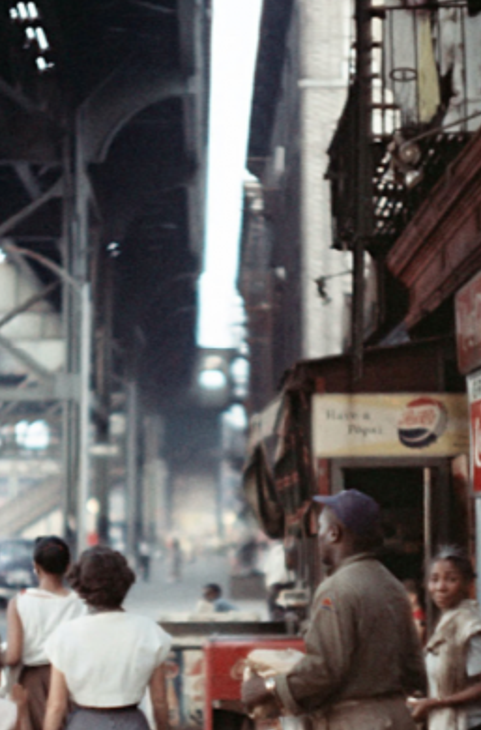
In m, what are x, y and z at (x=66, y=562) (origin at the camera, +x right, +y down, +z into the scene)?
(-0.93, 1.05, 6.96)

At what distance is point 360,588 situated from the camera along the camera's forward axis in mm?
5295

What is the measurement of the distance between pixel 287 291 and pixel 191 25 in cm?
1332

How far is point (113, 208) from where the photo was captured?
35.0 meters

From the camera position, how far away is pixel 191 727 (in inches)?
490

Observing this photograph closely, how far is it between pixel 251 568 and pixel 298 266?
12.0 m

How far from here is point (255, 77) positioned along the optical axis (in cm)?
3891

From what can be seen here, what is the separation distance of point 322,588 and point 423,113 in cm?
900

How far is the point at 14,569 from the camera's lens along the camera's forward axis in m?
32.8

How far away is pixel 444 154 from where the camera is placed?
42.0 ft

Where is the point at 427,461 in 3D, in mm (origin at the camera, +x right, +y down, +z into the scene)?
(1799, 929, 12762)

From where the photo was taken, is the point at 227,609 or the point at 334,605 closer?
the point at 334,605

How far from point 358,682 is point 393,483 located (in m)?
9.50

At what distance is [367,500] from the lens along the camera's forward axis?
18.2 ft

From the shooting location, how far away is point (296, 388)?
43.0ft

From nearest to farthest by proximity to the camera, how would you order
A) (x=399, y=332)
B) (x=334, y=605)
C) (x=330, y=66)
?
(x=334, y=605) < (x=399, y=332) < (x=330, y=66)

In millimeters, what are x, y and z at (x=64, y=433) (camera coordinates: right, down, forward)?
(-3665, 1420, 27491)

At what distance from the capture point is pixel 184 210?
128 feet

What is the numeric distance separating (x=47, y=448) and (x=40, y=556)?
53.5 metres

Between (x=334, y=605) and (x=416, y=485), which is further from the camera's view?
(x=416, y=485)

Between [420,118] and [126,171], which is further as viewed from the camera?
[126,171]

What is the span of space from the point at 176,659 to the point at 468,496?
3056mm

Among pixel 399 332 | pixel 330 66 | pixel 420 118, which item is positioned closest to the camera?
pixel 420 118
